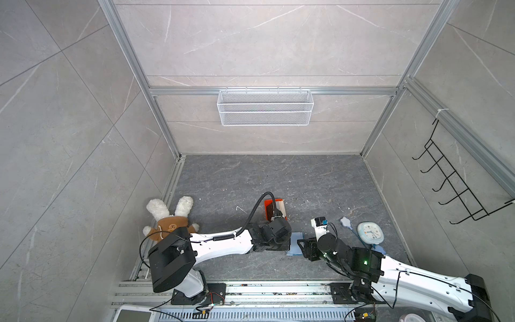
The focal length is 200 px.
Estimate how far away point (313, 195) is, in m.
1.043
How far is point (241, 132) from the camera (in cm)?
115.0
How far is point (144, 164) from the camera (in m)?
0.930
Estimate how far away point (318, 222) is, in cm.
68.0
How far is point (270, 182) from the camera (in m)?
1.100
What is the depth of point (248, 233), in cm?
57.5
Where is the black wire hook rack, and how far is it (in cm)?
(463, 191), 63.8 cm
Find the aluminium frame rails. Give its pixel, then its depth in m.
(444, 115), 0.692 m
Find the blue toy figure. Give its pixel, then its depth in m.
(345, 222), 0.931 m
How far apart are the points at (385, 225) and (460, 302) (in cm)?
52.3
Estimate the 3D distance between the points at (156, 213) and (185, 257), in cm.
54.8
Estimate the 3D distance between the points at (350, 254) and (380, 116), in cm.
82.2
